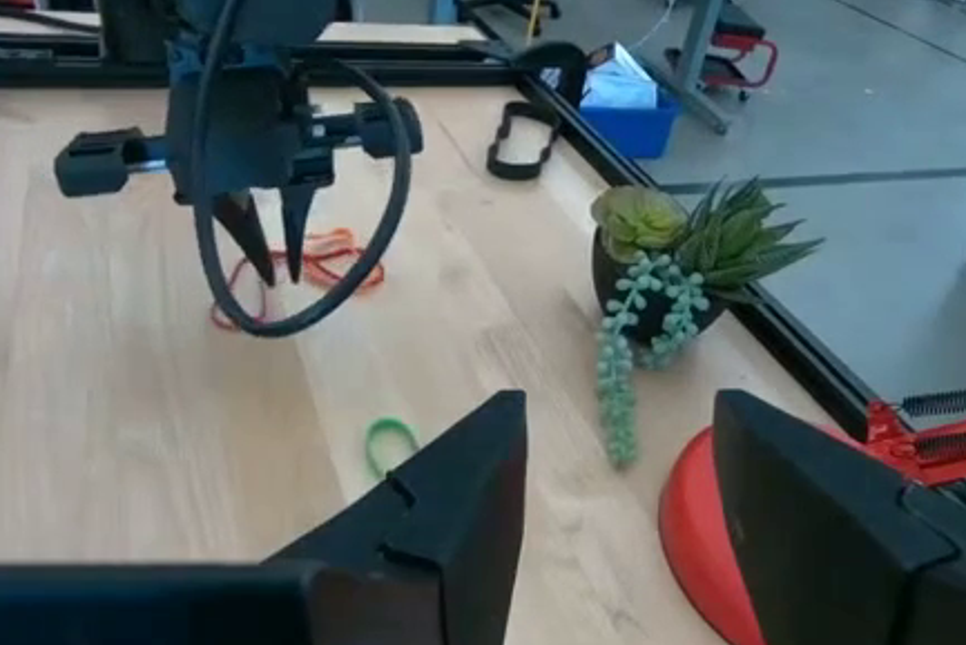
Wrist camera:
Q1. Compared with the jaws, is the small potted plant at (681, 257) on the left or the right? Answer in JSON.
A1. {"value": "right"}

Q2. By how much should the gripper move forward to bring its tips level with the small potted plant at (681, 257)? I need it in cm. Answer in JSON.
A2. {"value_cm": 31.6}

